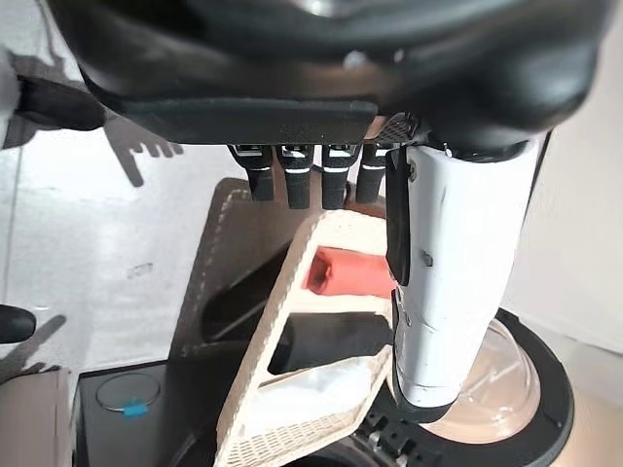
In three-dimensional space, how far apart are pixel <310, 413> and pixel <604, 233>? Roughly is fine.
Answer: ~1.7 m
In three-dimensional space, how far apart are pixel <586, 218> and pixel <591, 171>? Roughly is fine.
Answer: ~0.2 m
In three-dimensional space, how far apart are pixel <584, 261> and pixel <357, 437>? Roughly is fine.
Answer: ~1.5 m
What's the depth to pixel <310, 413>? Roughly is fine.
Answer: ~0.5 m
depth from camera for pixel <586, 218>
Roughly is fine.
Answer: ~1.5 m
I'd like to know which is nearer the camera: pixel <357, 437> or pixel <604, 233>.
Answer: pixel <357, 437>
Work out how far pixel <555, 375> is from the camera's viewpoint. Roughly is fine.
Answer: ~0.6 m
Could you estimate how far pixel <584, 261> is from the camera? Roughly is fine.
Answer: ~1.5 m
